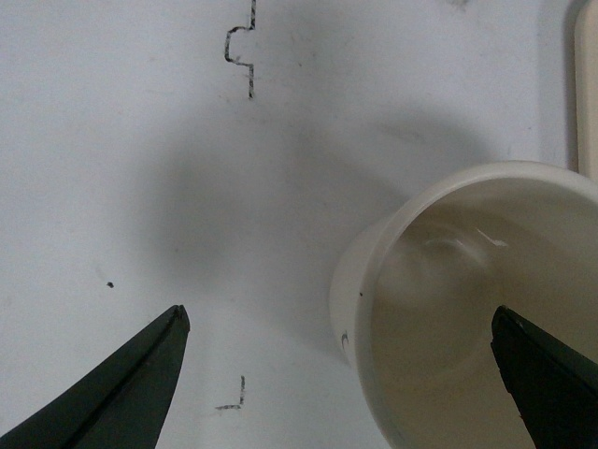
Of pixel 358,339 and pixel 431,277, nearest the camera position is pixel 358,339.
The estimated depth of pixel 43,268 from the camera is 7 inches.
The camera is separated from pixel 527,29 by 8 inches.
Looking through the camera, pixel 249,369 is about 7 inches away.
In camera coordinates, pixel 163,129 has a depth of 7 inches.
The estimated depth of pixel 411,254 from the camera is 7 inches.
